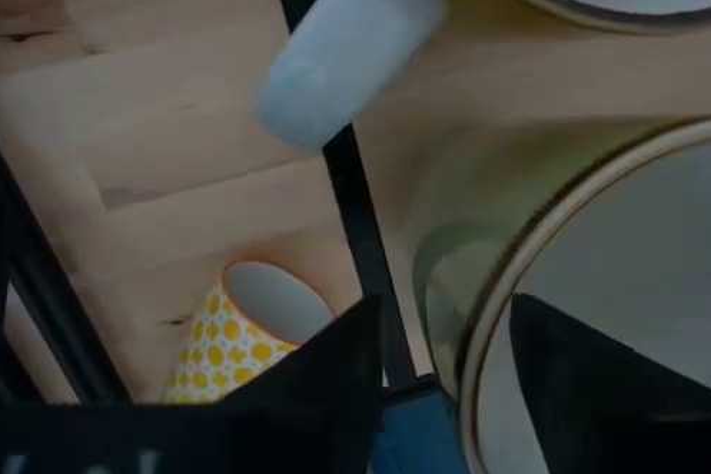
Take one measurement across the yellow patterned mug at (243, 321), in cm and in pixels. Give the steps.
Actual span ≈ 10.6 cm
Edges: (169, 377), (298, 280)
Apparent span = √((298 − 169)² + (377 − 280)²) = 161 px
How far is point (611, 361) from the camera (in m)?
0.07
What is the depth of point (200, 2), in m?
0.28
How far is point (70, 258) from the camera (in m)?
0.32
